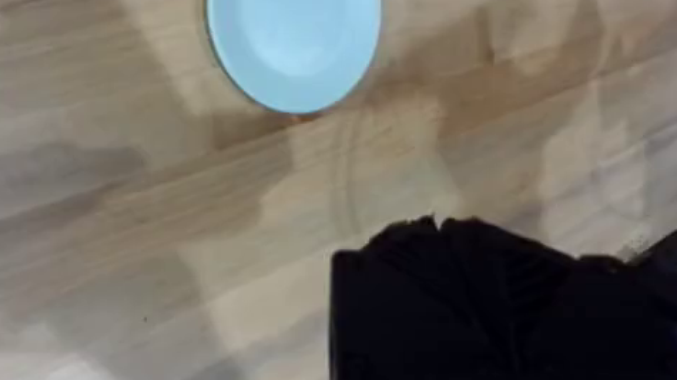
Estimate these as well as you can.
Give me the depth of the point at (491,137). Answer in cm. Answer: about 43.6 cm
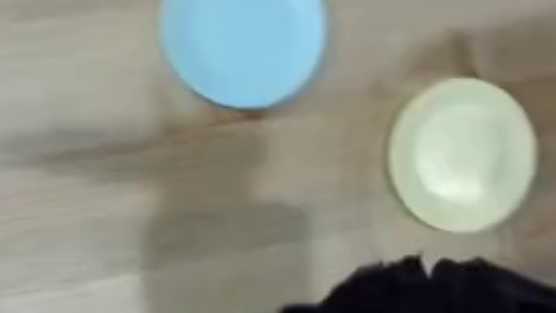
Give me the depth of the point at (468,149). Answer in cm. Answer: about 55.3 cm
